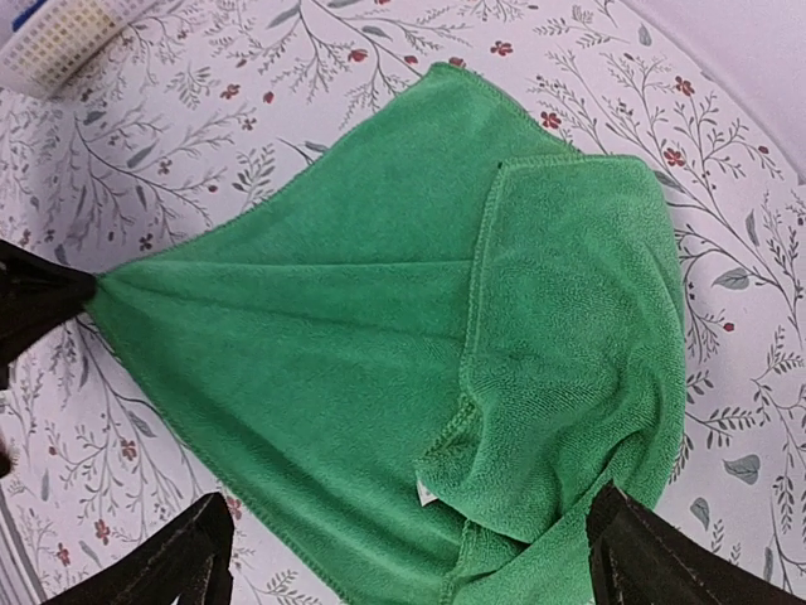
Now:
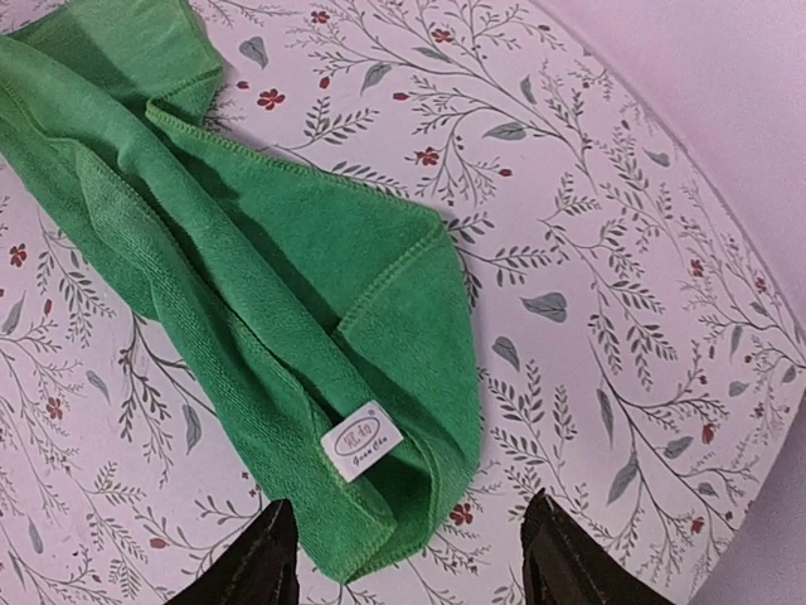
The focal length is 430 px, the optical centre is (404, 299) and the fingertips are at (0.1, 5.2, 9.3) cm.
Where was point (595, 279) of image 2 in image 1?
[787, 440]
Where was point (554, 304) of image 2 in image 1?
[750, 466]
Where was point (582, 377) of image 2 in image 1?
[757, 536]
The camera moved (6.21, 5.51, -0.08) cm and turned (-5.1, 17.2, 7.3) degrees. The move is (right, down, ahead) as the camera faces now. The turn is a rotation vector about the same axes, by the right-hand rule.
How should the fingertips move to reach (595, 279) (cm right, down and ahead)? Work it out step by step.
Same point in image 1: (787, 440)
Lens distortion: too large to triangulate
Estimated depth ≈ 25.9 cm
Right of the camera ≈ 12.3 cm
Down from the camera ≈ -1.3 cm
Offset = (right, down, depth) − fingertips = (12.3, -1.3, 25.9) − (0.1, 5.2, 9.3) = (12.2, -6.5, 16.6) cm
Would the fingertips close on that exact spot? no
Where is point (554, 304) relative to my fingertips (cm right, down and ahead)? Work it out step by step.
Same point in image 1: (750, 466)
Lens distortion: too large to triangulate
Estimated depth ≈ 25.2 cm
Right of the camera ≈ 9.2 cm
Down from the camera ≈ 0.3 cm
Offset = (right, down, depth) − fingertips = (9.2, 0.3, 25.2) − (0.1, 5.2, 9.3) = (9.1, -4.9, 15.9) cm
Would the fingertips close on that exact spot? no
